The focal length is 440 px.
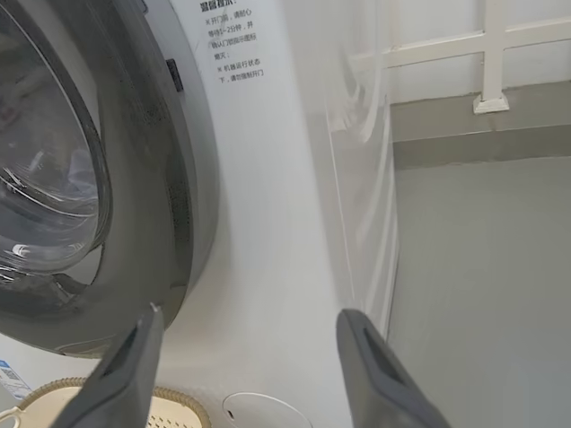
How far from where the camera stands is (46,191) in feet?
1.540

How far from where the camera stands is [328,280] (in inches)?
13.40

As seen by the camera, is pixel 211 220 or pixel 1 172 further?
pixel 1 172

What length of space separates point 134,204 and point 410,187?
2.632 feet

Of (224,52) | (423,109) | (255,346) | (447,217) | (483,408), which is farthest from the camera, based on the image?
(423,109)

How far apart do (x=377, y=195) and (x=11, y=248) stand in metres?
0.419

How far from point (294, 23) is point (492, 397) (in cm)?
49.2

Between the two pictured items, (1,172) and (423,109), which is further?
(423,109)

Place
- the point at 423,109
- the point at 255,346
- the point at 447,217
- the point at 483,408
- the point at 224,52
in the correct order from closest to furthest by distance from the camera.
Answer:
1. the point at 224,52
2. the point at 255,346
3. the point at 483,408
4. the point at 447,217
5. the point at 423,109

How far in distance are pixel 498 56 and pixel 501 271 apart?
0.521 metres

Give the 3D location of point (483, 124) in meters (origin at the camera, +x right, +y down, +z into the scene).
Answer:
(0.423, -0.191, 1.016)

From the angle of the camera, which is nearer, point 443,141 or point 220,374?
point 220,374

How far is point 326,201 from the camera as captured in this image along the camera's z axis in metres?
0.320

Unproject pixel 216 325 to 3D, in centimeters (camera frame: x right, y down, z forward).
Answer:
(-6.4, 10.5, 40.5)

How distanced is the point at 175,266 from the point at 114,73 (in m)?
0.137

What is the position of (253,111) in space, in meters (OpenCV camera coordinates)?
(-0.020, -0.063, 0.280)

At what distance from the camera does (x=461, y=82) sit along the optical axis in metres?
1.107

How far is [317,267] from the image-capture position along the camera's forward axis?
335mm

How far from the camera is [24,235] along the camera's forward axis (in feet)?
1.486

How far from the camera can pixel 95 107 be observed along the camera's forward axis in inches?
10.16

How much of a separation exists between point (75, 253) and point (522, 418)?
0.518 meters

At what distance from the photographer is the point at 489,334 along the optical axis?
24.57 inches

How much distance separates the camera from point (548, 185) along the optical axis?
0.902m
